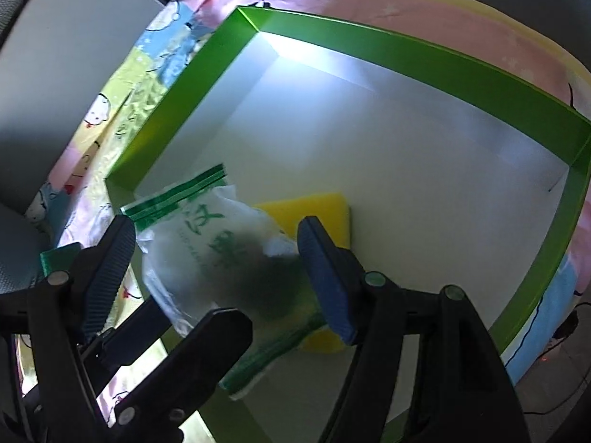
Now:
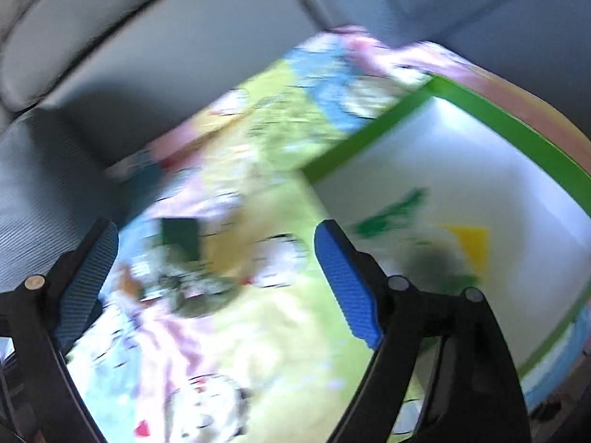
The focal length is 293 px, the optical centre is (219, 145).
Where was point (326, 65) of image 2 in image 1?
[177, 37]
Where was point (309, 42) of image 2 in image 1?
[157, 19]
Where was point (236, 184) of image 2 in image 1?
hidden
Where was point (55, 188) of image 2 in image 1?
out of view
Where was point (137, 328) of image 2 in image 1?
hidden
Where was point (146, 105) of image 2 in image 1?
[31, 141]
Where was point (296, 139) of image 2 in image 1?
hidden
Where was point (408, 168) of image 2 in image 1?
[245, 128]
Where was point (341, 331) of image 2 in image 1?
hidden
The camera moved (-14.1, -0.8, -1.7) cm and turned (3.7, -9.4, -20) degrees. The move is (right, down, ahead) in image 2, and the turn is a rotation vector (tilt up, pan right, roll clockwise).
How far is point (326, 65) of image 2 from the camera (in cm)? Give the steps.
Same point in image 1: (177, 37)
Lens distortion: too large to triangulate
Depth by eye: about 55.0 cm
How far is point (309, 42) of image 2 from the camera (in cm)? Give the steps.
Same point in image 1: (157, 19)
Lens distortion: too large to triangulate
Depth by eye: about 57.7 cm
